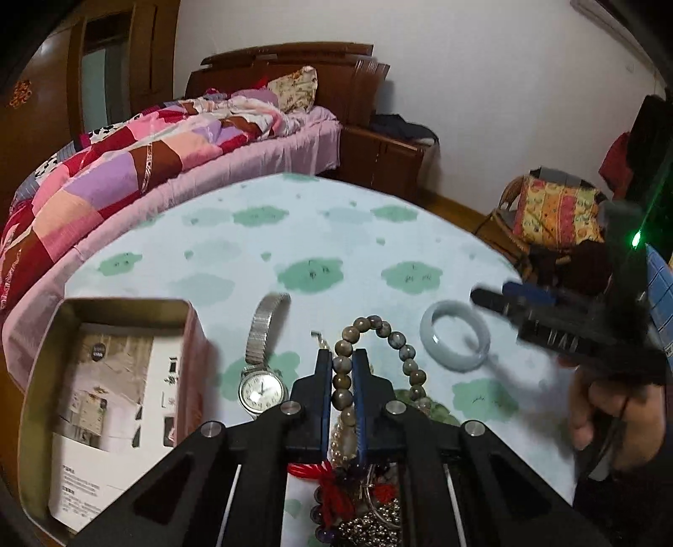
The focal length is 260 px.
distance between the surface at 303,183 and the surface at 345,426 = 0.345 m
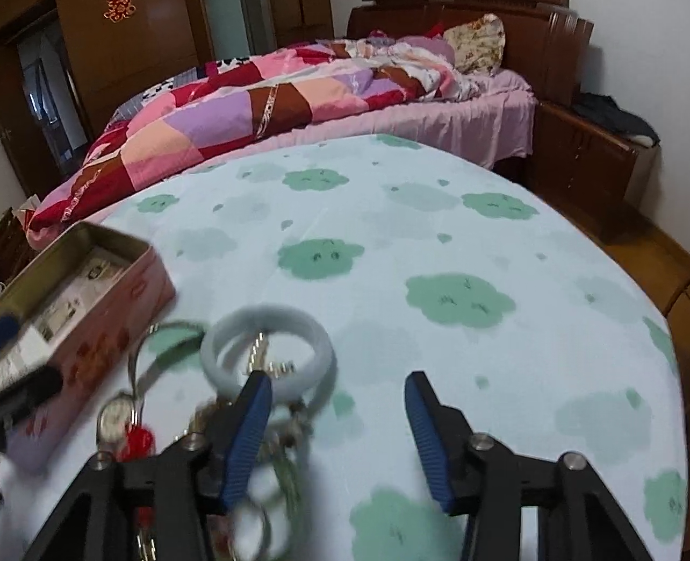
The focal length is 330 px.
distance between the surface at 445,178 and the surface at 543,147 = 1.320 m
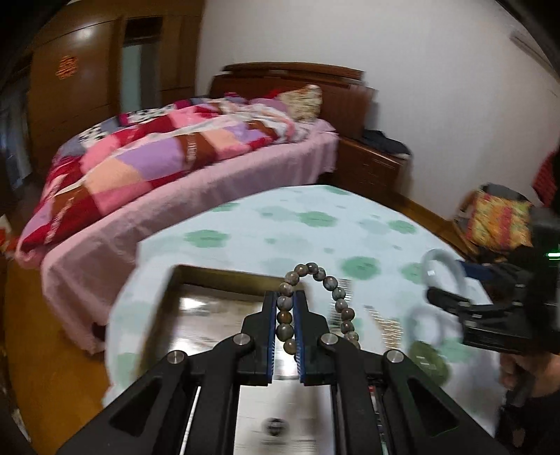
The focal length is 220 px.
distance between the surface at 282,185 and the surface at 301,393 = 1.137 m
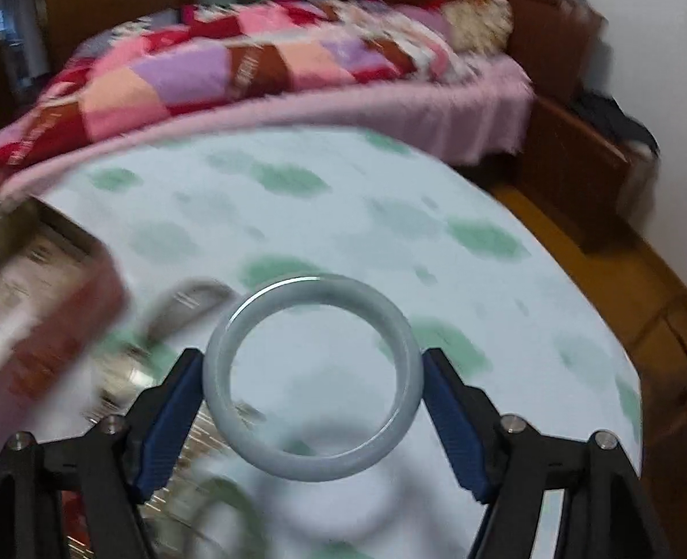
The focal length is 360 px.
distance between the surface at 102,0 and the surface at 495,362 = 3.484 m
